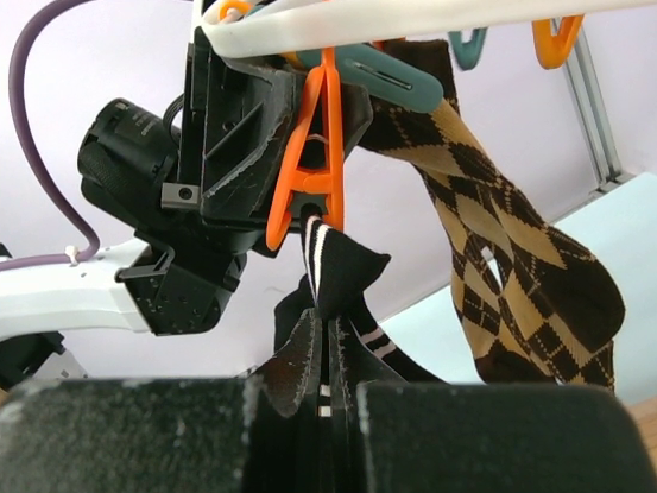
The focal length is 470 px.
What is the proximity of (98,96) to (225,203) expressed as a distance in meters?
0.49

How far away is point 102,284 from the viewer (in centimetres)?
33.1

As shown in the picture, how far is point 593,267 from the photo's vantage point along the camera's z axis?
0.507 ft

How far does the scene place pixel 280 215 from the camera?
156 mm

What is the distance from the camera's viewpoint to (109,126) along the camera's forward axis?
0.26m

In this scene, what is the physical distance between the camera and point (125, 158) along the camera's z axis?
0.872 ft

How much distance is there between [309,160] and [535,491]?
0.13 meters

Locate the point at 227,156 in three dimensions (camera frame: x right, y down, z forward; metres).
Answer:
(-0.045, -0.039, 0.199)

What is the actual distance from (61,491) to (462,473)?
0.03m

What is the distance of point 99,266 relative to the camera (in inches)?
13.28

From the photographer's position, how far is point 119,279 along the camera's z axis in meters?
0.32

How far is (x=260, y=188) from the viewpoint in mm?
188

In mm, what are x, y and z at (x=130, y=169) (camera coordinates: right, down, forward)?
(-119, -46, 268)

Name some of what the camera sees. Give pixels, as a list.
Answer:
- orange peg (313, 150)
- argyle sock (515, 257)
- black white-striped sock (348, 263)
- teal peg (384, 73)
